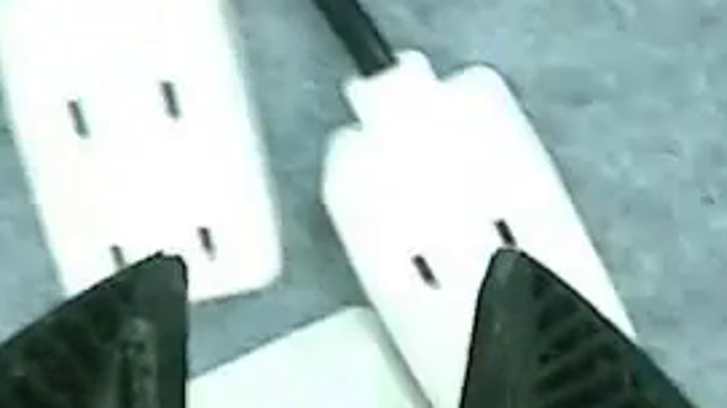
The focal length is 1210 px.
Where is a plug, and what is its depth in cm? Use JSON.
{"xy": [116, 36], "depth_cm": 14.8}
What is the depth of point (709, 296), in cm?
18.4
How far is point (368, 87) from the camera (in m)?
0.161
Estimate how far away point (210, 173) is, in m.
0.155
